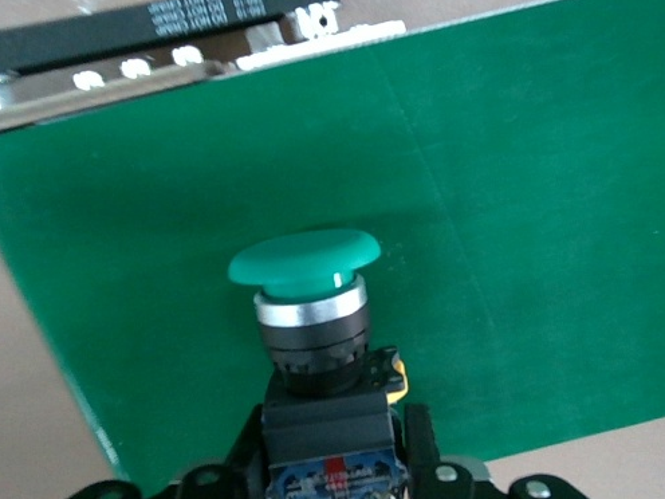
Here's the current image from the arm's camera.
Prompt: I want to know how far the spot at (585, 129) is from the camera. [cm] A rough figure will do.
Response: 15

Prompt: Of the two, the green-capped button at pixel (313, 326) and the conveyor belt at pixel (583, 177), which is closest to the camera?
Response: green-capped button

Prompt: At what distance from the camera does the spot at (357, 83) appear? [cm] A rough figure will do.
Response: 15

Prompt: What is the direct line distance between the green-capped button at pixel (313, 326) and the conveyor belt at pixel (583, 177)? [cm] A rough figure will do.
Response: 9

Prompt: For this image, determine the depth of the spot at (247, 200). [cm] A rough figure will do.
Response: 16

Prompt: The spot at (319, 204) — depth? [cm] A rough figure will do.
Response: 16

Prompt: Checking: how far is the spot at (247, 200) from the spot at (585, 129)? [cm] A rough figure will do.
Response: 10

Prompt: Assess if the spot at (566, 95) is at a larger distance from the camera than the spot at (300, 30). Reply YES or NO.
Response: NO

